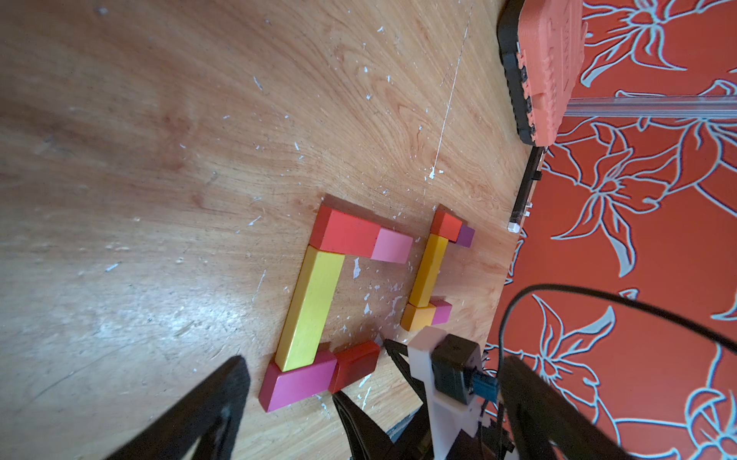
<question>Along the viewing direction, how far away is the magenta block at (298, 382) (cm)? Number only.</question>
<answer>20.5</answer>
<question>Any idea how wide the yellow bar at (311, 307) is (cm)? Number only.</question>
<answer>3.2</answer>
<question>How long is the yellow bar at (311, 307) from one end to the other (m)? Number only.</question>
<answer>0.089</answer>
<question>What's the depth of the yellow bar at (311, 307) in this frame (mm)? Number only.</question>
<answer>198</answer>
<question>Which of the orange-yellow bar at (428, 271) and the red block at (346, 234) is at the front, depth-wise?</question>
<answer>red block</answer>
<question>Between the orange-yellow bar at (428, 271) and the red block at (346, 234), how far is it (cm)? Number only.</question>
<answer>16.3</answer>
